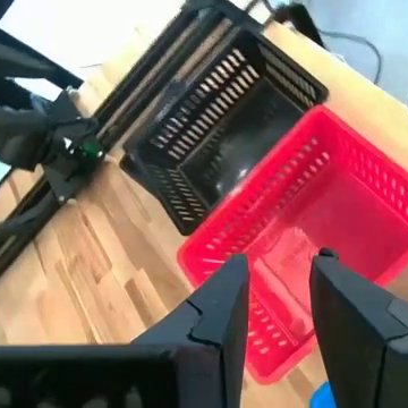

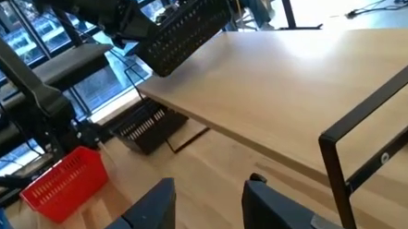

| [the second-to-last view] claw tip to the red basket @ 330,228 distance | 7.4 inches. |
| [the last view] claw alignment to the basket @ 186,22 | Left: 0.2 inches, up: 2.4 inches. |
